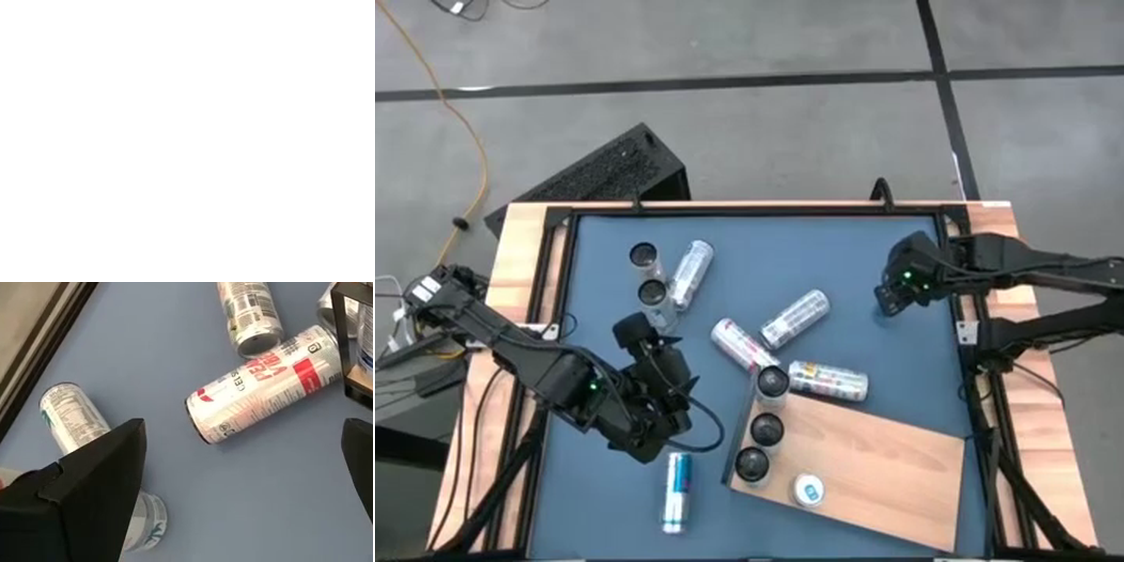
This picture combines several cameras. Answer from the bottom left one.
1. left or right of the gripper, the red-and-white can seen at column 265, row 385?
Right.
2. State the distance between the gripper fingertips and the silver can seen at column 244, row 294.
Approx. 28.4 cm.
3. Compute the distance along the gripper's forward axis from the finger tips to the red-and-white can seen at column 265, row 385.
Approx. 20.3 cm.
